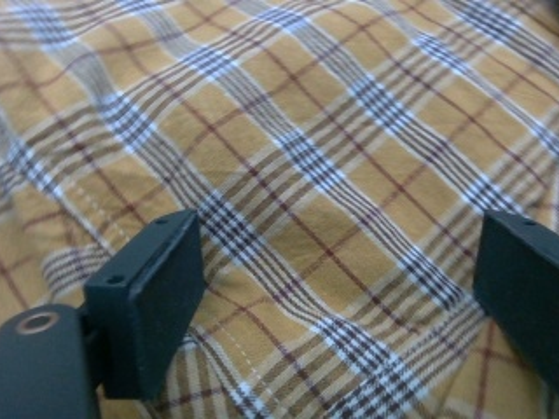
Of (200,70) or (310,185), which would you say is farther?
(200,70)

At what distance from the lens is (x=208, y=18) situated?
0.520 feet

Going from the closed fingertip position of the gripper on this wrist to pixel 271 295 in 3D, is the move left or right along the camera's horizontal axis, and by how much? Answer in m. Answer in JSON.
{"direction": "left", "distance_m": 0.020}

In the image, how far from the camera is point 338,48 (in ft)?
0.478

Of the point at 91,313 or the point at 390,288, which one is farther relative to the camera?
the point at 390,288

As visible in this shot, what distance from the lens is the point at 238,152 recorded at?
0.112 meters

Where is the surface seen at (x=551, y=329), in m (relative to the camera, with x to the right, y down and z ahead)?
(0.052, 0.023, 0.068)

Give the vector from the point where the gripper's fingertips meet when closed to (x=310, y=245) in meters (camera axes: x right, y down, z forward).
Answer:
(-0.010, 0.002, -0.009)

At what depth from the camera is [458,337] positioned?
8.9 centimetres

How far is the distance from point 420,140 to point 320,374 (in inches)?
3.38

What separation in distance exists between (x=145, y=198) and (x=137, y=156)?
0.051 feet

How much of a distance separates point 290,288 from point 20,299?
64 millimetres

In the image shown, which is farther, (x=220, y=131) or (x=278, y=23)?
(x=278, y=23)

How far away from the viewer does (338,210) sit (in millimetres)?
105

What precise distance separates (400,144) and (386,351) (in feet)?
0.244

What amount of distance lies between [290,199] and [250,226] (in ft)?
0.044

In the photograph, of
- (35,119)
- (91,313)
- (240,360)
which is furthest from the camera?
(35,119)

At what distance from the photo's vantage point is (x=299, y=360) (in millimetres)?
87

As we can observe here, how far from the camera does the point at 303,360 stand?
0.087 m

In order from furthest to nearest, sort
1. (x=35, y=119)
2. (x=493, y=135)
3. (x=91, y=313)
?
(x=493, y=135) > (x=35, y=119) > (x=91, y=313)

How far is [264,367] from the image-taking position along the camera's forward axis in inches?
3.40

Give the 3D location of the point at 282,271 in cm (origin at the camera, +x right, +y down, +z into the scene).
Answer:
(0.1, 1.7, 10.2)

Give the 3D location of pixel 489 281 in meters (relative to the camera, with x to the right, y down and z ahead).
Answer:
(0.051, 0.017, 0.087)

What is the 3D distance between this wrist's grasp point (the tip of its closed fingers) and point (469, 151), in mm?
51

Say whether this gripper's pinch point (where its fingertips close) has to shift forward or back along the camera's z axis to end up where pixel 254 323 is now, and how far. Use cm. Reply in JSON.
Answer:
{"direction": "back", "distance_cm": 1.9}

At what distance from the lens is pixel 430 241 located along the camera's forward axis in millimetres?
101

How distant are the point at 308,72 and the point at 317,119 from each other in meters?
0.021
